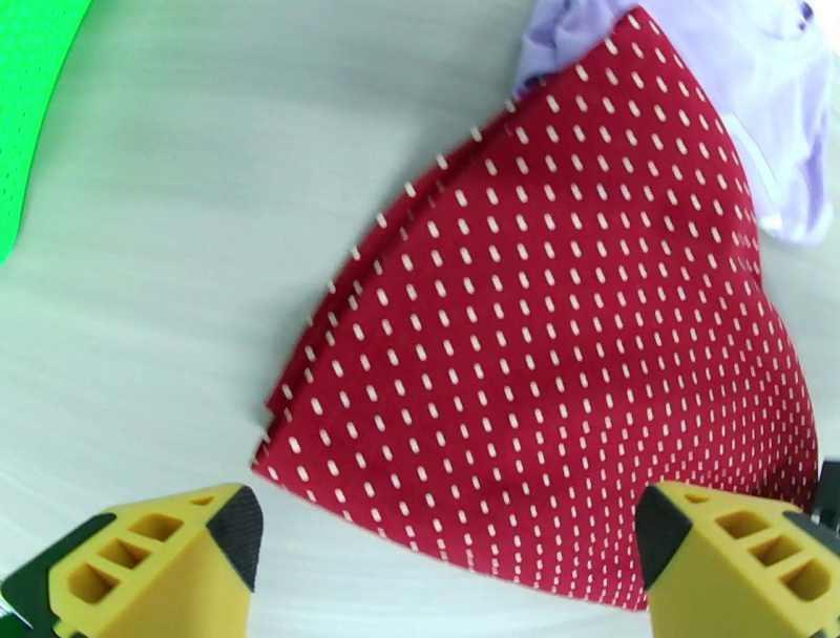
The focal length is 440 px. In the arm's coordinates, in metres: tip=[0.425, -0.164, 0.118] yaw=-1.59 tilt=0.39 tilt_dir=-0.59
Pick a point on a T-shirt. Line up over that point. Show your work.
T-shirt: at (761, 105)
Going straight down, the gripper lands at: (385, 388)
Gap right in the image ≈ 0.217 m
Gap up in the image ≈ 0.157 m
Image right, in the arm's axes = (cos(yaw), sin(yaw)) = (cos(-1.59), sin(-1.59)) = (-0.019, -1.000)
Image up, in the arm's axes = (-sin(yaw), cos(yaw)) = (1.000, -0.019)
Move = gap right · image right + gap up · image up = 0.217 · (-0.019, -1.000) + 0.157 · (1.000, -0.019) = (0.153, -0.220) m
Target = tip + move = (0.425, -0.164) + (0.153, -0.220) = (0.578, -0.384) m
Distance to move = √(0.153² + (-0.220)²) = 0.268 m
Lined up already (within 0.02 m)? 0.268 ≥ 0.02, so no
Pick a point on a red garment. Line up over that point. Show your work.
Red garment: at (567, 357)
Going straight down, the gripper lands at: (385, 388)
Gap right in the image ≈ 0.086 m
Gap up in the image ≈ 0.010 m
Image right, in the arm's axes = (cos(yaw), sin(yaw)) = (cos(-1.59), sin(-1.59)) = (-0.019, -1.000)
Image up, in the arm's axes = (-sin(yaw), cos(yaw)) = (1.000, -0.019)
Move = gap right · image right + gap up · image up = 0.086 · (-0.019, -1.000) + 0.010 · (1.000, -0.019) = (0.008, -0.086) m
Target = tip + move = (0.425, -0.164) + (0.008, -0.086) = (0.433, -0.250) m
Distance to move = √(0.008² + (-0.086)²) = 0.086 m
Lined up already (within 0.02 m)? 0.086 ≥ 0.02, so no
